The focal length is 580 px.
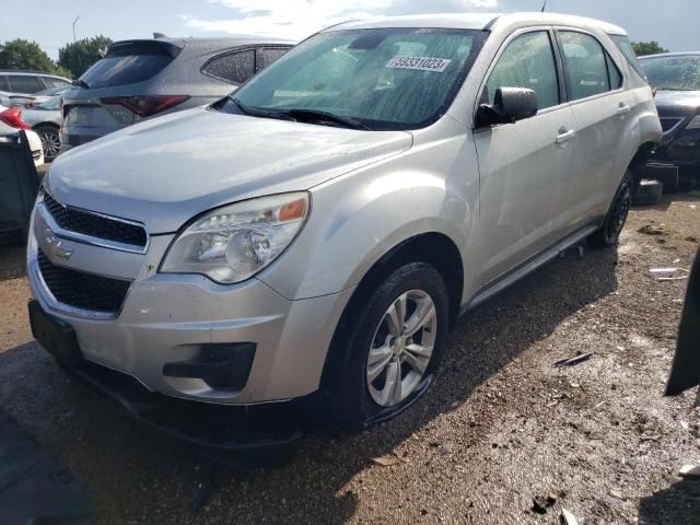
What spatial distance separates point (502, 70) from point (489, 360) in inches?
63.1

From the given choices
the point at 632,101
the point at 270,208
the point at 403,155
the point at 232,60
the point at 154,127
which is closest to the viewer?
the point at 270,208

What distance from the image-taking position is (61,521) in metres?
2.15

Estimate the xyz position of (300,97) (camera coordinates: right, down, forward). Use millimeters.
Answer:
(-274, -906, 3211)

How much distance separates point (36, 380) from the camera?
10.0 feet

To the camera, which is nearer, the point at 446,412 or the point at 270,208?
the point at 270,208

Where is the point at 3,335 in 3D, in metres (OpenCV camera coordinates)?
(-2.11, 0.44, 3.55)

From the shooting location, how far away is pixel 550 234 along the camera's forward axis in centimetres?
374

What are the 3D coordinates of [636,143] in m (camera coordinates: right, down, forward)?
(2.24, -0.93, 4.57)

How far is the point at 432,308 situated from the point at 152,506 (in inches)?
56.8

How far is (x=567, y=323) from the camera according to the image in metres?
3.78

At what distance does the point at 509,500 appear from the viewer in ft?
7.52

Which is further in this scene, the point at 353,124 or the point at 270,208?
the point at 353,124

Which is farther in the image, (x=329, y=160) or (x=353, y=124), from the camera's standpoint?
(x=353, y=124)

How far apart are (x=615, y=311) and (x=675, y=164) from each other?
4350mm

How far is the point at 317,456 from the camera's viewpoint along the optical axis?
2516mm

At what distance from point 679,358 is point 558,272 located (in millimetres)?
2363

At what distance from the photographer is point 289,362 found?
6.88 ft

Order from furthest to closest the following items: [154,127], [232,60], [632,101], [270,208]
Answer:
[232,60] > [632,101] > [154,127] > [270,208]

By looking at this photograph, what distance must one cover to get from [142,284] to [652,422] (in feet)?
7.84

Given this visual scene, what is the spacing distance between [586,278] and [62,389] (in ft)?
12.0

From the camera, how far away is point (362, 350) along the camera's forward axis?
2.34 meters

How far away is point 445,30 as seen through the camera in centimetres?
323
